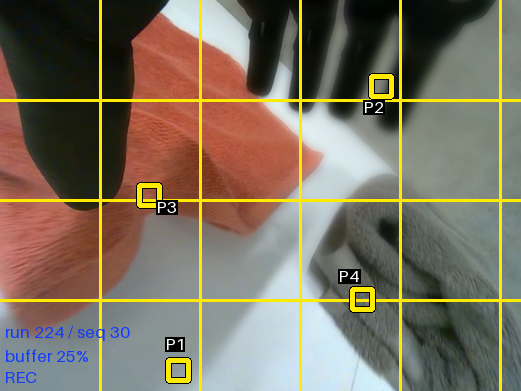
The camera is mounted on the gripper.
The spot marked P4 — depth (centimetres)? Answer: about 22.4 cm
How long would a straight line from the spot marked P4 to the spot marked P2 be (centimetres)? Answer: about 42.1 cm
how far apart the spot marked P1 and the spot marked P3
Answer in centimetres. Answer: about 9.8 cm
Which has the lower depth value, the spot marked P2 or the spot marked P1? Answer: the spot marked P1
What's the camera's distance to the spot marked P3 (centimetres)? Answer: about 19.4 cm
